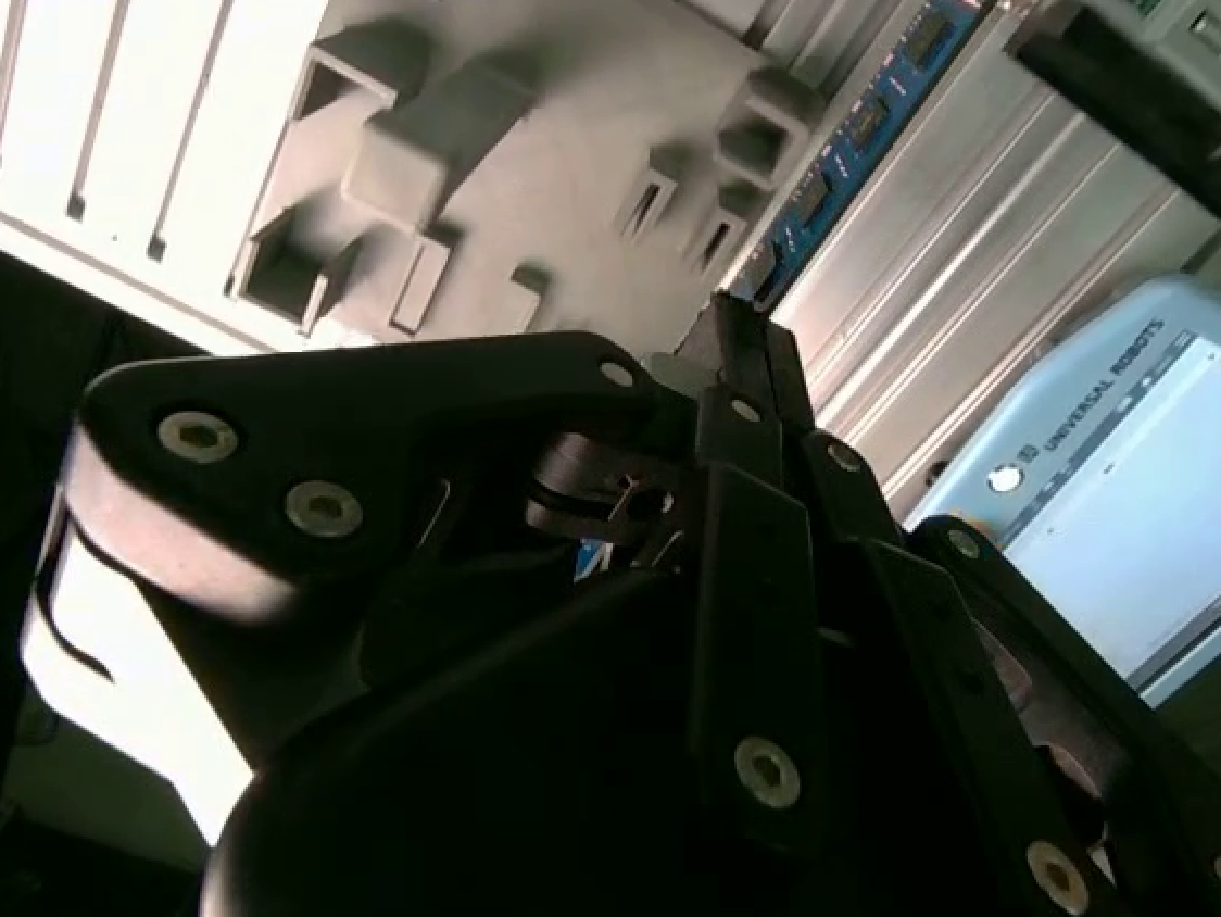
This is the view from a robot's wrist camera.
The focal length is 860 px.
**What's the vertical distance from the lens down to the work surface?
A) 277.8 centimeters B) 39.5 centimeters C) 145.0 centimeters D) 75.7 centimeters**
B

